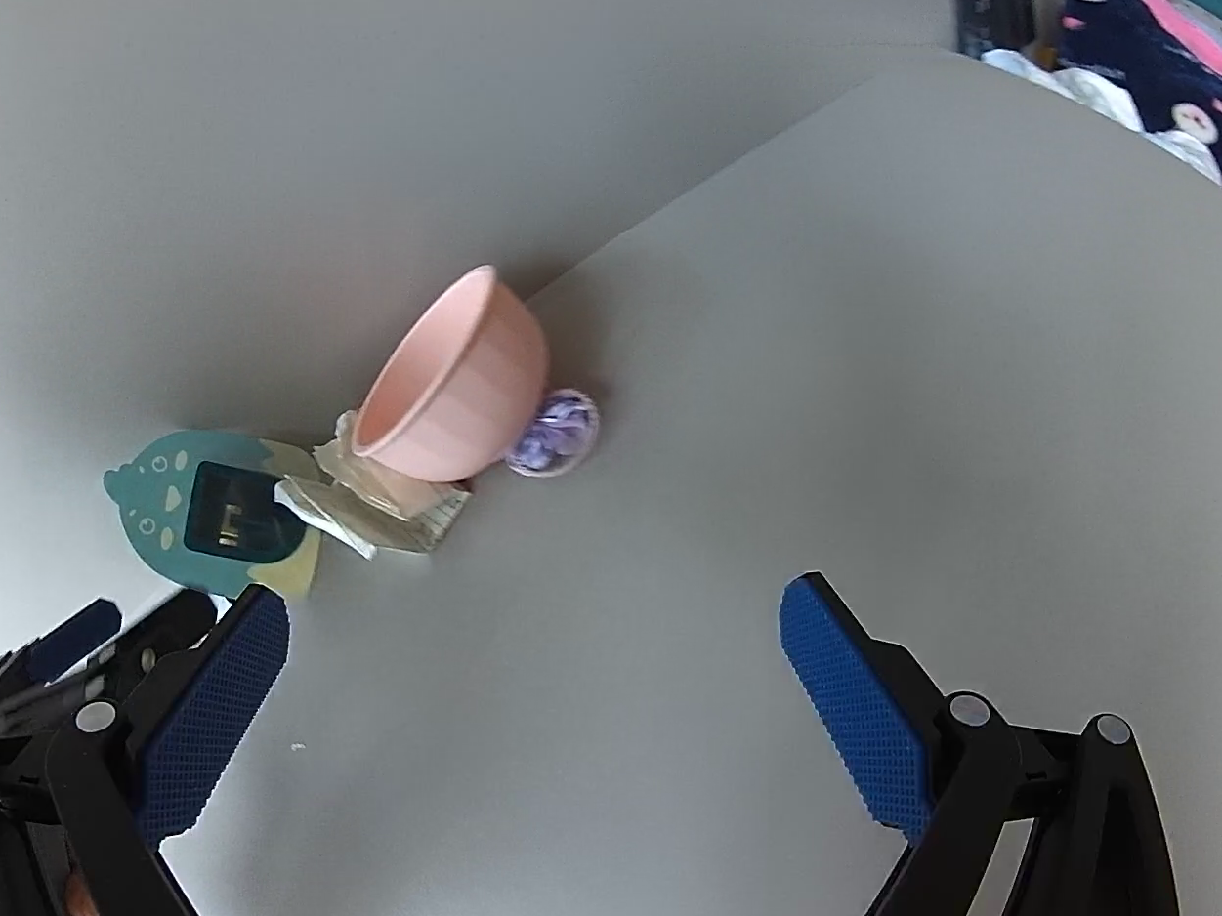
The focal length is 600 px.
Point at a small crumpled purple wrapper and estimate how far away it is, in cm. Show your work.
Pixel: (563, 435)
Edge pixels: (532, 477), (588, 396)
Span in pixels = sqrt((588 - 532)^2 + (477 - 396)^2) = 98 px
Physical span: about 3.9 cm
Depth = focal length * physical span / span in pixels = 600 * 3.9 / 98 = 23.9 cm
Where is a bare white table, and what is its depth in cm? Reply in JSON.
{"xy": [826, 444], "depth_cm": 19.8}
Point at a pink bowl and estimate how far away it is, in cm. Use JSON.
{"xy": [460, 386], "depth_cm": 20.7}
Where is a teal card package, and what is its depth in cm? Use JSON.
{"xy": [211, 513], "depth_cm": 24.7}
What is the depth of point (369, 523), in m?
0.230
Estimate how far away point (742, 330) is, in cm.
24.1
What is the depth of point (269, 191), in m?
0.222
